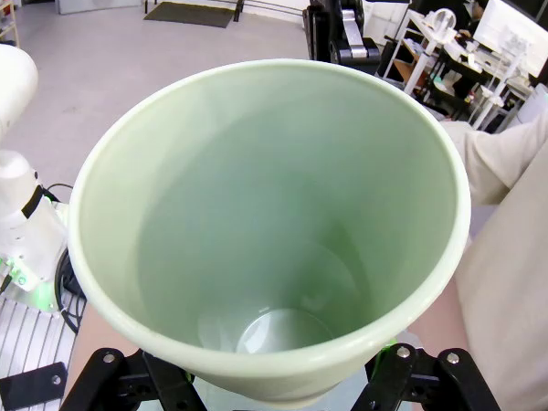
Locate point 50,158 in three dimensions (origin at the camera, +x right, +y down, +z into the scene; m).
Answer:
(-1.280, -0.273, 1.590)

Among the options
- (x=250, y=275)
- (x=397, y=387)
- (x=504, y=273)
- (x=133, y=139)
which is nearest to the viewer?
(x=397, y=387)

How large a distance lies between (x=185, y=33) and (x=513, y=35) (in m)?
2.784

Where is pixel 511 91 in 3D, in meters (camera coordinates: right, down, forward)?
(2.010, -0.976, 2.194)

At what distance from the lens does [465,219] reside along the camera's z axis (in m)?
0.064

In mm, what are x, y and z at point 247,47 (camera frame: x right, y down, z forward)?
(-242, -1413, 2723)

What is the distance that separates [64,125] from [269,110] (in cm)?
215.6

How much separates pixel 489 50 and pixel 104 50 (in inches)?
131.83

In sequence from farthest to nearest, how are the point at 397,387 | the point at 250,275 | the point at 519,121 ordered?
the point at 519,121 > the point at 250,275 > the point at 397,387

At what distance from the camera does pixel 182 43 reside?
259.4 centimetres

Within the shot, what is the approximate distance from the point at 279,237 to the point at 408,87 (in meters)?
2.734

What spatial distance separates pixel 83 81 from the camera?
6.735 ft

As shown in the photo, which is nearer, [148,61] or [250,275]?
[250,275]

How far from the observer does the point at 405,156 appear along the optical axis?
9.6 cm

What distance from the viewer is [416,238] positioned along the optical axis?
0.093m

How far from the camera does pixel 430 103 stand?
8.013ft

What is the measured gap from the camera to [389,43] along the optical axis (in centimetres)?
274.9

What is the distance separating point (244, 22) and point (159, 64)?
127.5 centimetres

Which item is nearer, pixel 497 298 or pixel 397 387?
pixel 397 387

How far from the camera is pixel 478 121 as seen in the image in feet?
7.585

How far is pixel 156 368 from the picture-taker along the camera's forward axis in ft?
0.284

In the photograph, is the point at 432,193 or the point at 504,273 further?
the point at 504,273

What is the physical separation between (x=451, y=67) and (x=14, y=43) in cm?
363.0
